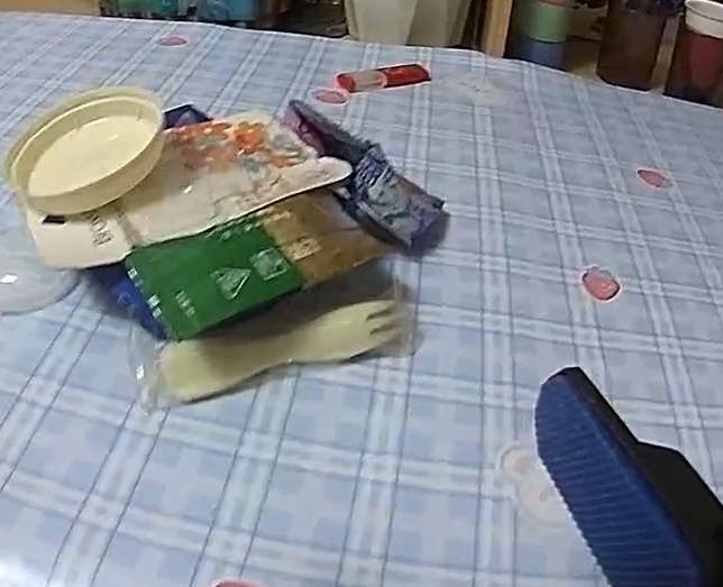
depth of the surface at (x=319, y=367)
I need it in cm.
33.0 cm

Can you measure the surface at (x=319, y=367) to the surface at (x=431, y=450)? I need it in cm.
6.8 cm

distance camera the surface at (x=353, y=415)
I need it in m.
0.311 m

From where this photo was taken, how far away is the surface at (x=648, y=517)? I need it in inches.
3.3 in

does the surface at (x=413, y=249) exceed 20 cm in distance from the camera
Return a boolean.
True

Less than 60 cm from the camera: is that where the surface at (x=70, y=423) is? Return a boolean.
True

